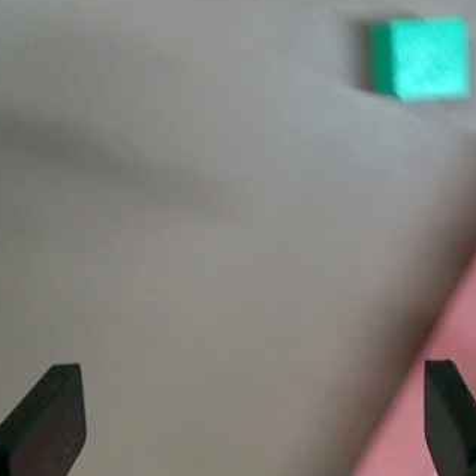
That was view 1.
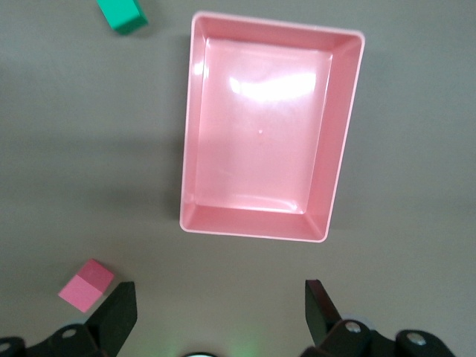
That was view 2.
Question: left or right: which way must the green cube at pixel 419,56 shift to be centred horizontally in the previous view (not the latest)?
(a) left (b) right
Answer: (a)

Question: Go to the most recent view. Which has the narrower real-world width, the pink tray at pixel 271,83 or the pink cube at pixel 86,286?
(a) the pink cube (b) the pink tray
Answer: (a)

